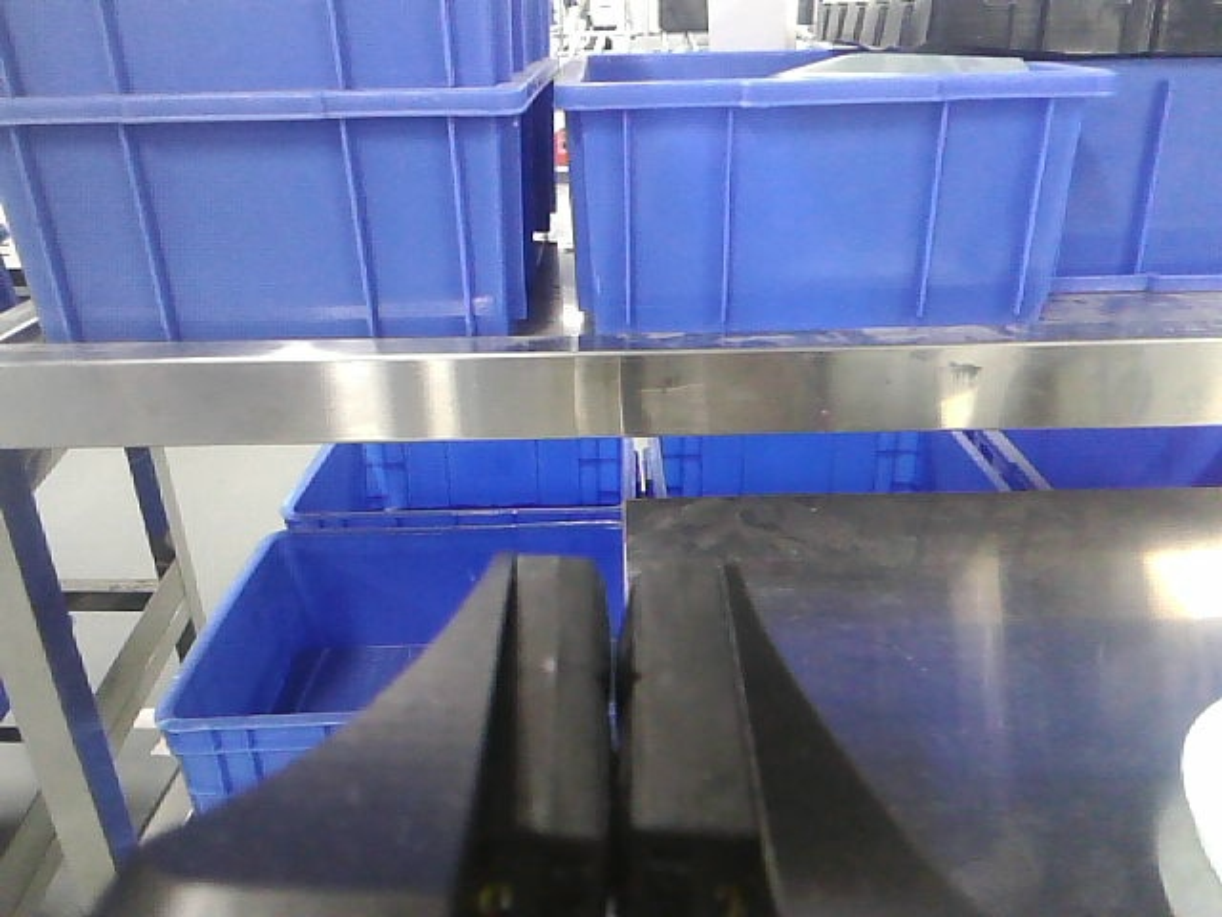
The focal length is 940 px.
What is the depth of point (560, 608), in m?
0.11
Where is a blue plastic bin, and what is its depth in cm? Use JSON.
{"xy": [749, 201], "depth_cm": 62.2}
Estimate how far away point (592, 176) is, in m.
0.62
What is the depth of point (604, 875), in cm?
7.9
